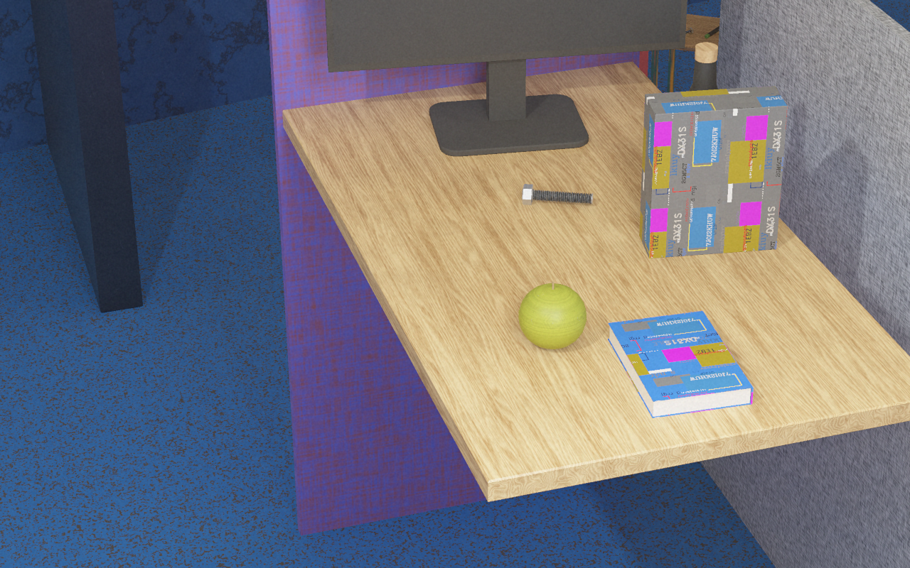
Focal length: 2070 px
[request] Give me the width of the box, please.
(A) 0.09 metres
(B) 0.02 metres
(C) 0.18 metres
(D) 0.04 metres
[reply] C
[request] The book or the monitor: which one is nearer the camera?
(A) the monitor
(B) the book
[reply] B
